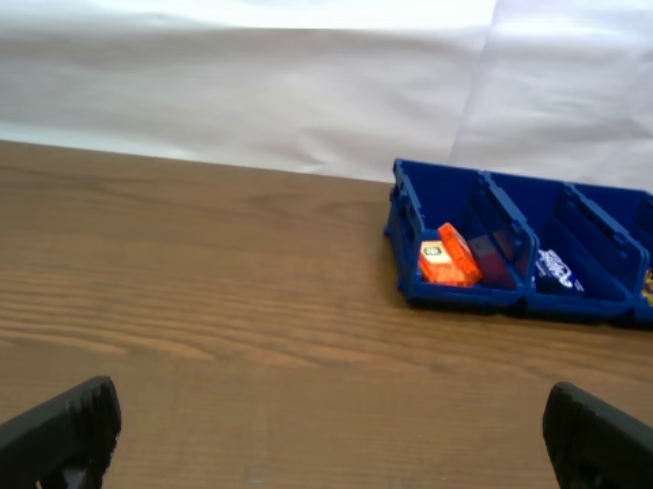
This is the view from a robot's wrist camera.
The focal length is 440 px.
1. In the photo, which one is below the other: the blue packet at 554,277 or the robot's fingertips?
The robot's fingertips.
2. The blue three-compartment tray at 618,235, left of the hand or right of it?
Right.
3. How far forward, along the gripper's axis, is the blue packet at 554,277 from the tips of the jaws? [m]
0.288 meters.
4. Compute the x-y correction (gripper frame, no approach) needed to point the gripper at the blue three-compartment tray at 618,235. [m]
Right by 0.248 meters, then down by 0.095 meters.
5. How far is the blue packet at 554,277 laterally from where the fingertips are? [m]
Right by 0.194 meters.
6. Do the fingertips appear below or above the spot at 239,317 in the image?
Below.
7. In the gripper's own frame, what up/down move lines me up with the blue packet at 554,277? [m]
Down by 0.132 meters.
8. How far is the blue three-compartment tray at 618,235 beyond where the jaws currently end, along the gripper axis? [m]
0.304 meters.
